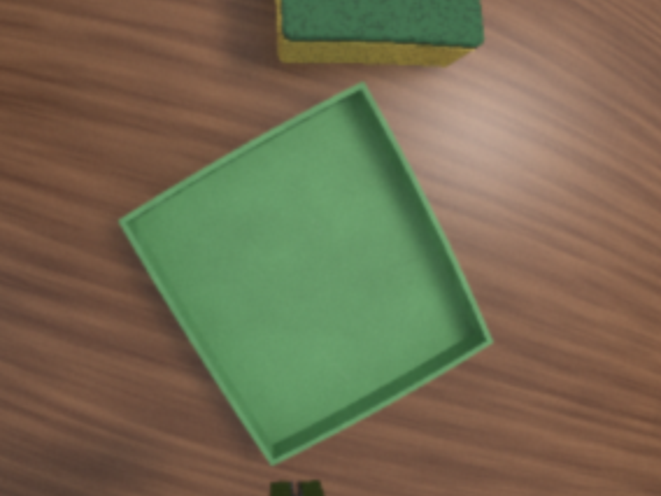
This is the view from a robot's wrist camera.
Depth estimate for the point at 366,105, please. Maybe 19.1 centimetres.
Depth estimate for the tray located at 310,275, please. Maybe 20.2 centimetres.
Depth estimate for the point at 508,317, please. Maybe 22.0 centimetres.
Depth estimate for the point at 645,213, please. Maybe 22.6 centimetres.
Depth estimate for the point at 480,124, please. Maybe 20.9 centimetres.
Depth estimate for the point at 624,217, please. Maybe 22.4 centimetres.
